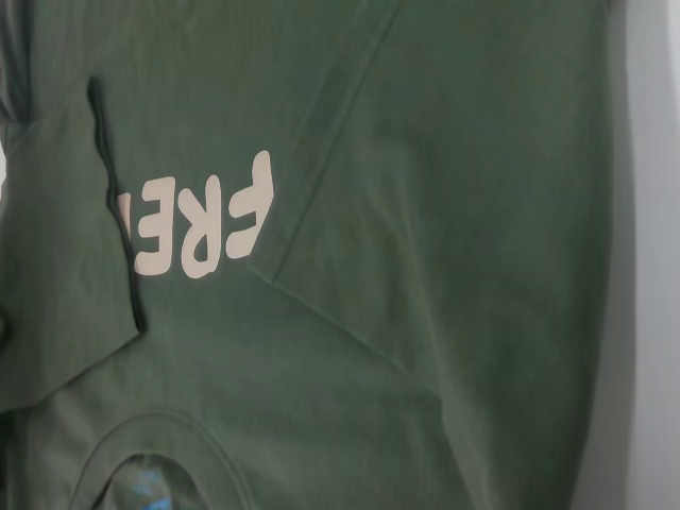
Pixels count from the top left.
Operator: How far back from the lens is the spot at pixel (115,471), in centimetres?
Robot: The camera is 34.6 cm from the spot at pixel (115,471).
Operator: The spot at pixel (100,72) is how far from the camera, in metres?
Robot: 0.410 m.
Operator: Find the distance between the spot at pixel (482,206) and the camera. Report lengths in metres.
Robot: It's 0.214 m away.
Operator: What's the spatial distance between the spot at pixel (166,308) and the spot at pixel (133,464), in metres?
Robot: Roughly 0.082 m.
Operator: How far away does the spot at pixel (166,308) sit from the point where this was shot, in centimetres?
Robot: I'd say 33.2 cm.
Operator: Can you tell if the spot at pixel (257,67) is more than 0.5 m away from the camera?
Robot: no
